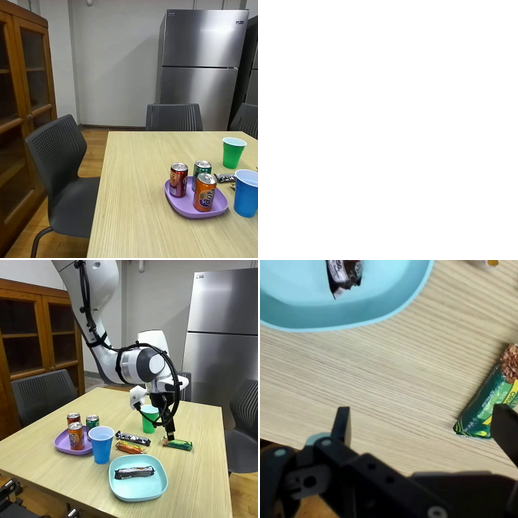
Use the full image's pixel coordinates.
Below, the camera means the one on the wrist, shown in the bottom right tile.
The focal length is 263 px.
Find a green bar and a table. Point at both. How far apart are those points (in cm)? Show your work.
Green bar: at (498, 390), depth ≈ 28.4 cm
Table: at (319, 367), depth ≈ 30.0 cm
Offset across the image ≈ 19.9 cm
Depth offset = 30.0 − 28.4 = 1.6 cm
Distance = √(offset across the image² + depth offset²) = √(19.9² + 1.6²) = 20.0 cm
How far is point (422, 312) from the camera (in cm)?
26.1
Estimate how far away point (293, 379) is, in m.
0.311
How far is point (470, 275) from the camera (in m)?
0.241
